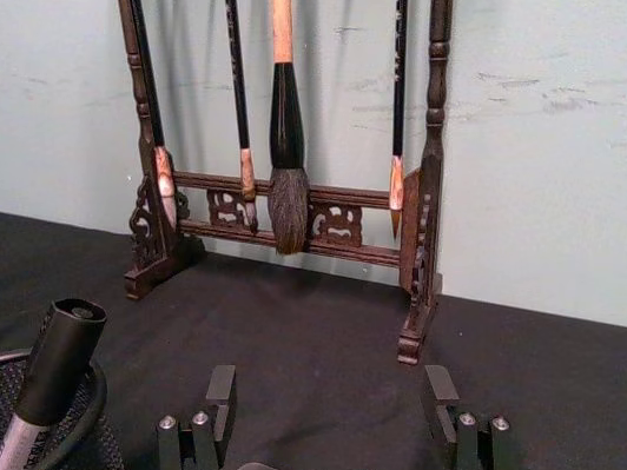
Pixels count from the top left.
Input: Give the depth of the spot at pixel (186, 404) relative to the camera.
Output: 12 inches
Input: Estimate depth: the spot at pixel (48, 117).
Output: 22 inches
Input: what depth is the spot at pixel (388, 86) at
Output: 14 inches
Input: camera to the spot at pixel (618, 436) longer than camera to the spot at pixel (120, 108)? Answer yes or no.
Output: no
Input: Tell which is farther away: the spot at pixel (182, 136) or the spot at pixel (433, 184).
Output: the spot at pixel (182, 136)
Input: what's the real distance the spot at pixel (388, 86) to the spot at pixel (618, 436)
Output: 11 inches
